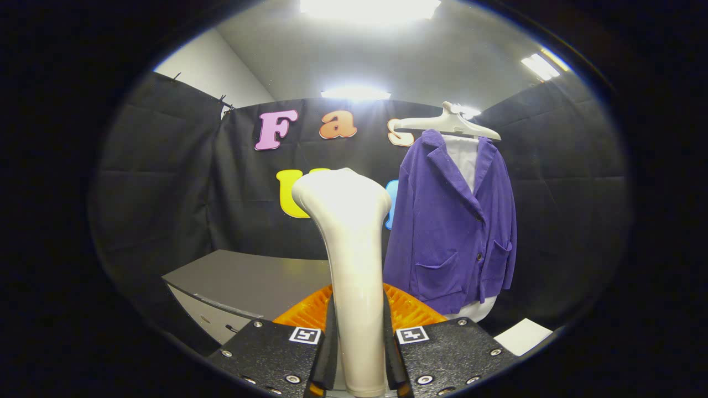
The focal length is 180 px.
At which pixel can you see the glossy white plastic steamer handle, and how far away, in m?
[349, 260], 0.114 m

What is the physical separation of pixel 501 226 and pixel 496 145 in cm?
84.5

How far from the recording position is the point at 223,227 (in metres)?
0.813

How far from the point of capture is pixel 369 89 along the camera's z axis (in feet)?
8.175

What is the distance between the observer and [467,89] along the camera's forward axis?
200.3cm

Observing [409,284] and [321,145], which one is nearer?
[409,284]

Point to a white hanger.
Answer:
(451,122)

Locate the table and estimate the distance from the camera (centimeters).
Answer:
(248, 279), 35.5 centimeters

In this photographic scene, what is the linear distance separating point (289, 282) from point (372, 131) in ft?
3.352

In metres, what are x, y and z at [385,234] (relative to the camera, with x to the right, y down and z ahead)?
(0.147, 0.182, 0.990)

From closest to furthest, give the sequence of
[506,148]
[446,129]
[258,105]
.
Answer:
[446,129], [506,148], [258,105]

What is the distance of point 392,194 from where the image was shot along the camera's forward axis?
3.320ft

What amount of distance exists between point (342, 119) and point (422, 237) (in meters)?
0.972

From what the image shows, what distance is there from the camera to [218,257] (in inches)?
17.64

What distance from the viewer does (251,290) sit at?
0.311 meters

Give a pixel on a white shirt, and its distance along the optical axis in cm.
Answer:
(463, 157), 43.3 cm

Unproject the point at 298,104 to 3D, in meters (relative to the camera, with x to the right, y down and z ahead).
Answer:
(-0.396, -0.769, 0.974)

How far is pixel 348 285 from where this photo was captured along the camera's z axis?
0.106 meters

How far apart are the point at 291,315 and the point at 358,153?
1.031 metres

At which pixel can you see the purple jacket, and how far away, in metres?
(451,226), 0.418 metres

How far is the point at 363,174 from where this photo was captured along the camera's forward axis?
101.5 cm

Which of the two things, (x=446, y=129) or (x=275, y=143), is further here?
(x=275, y=143)
